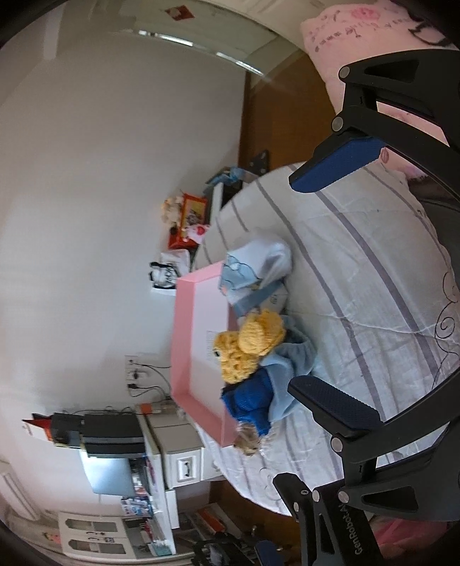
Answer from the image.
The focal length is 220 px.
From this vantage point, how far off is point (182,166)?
The camera is 1.57 m from point (182,166).

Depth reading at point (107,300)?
About 1.28 m.

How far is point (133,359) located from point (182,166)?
Just about 1.53 m.

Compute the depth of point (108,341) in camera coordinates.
That's 1.27 m.

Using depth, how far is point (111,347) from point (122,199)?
About 1.03 m, straight-line.

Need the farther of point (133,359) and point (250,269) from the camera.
Farther: point (133,359)

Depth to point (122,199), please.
It's 1.33 m away.

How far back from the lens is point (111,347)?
Looks like 1.28 m.

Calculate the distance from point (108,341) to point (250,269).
Straight line: 1.36 m.

